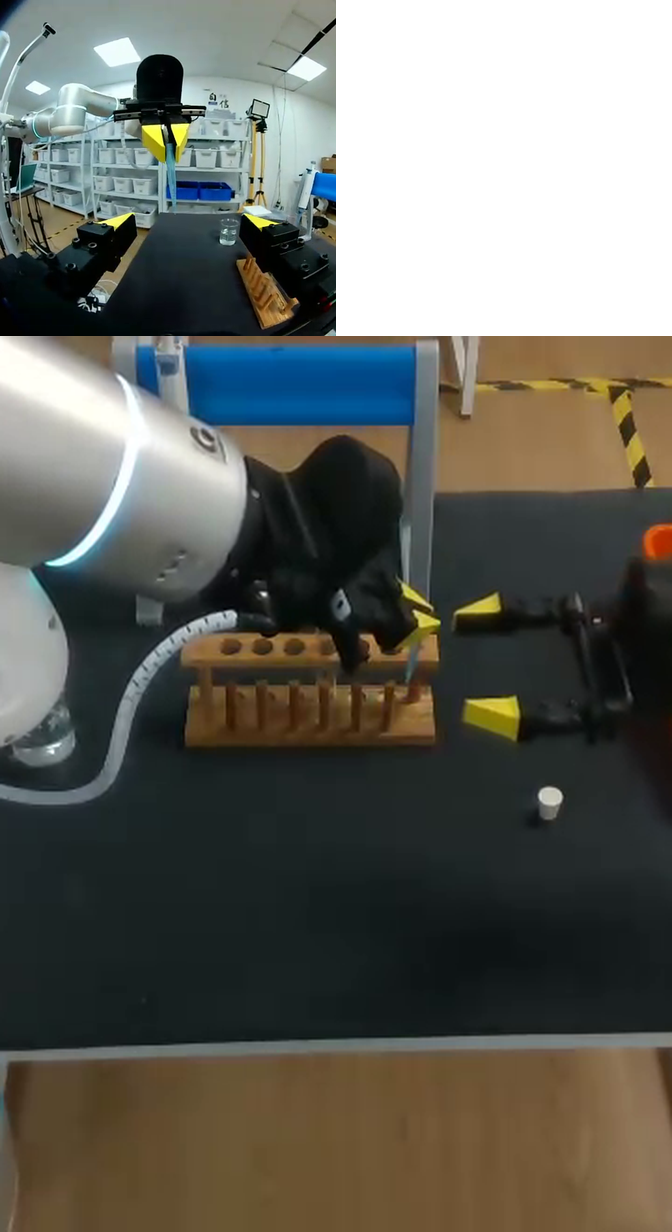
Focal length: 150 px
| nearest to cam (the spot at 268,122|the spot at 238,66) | the spot at 238,66 |
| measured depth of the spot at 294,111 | 6.5 ft |
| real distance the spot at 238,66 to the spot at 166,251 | 8.7 ft |
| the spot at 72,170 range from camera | 9.4 ft |
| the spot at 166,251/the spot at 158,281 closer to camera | the spot at 158,281 |
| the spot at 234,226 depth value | 1.4 ft |
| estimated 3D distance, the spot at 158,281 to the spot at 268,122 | 9.2 ft |
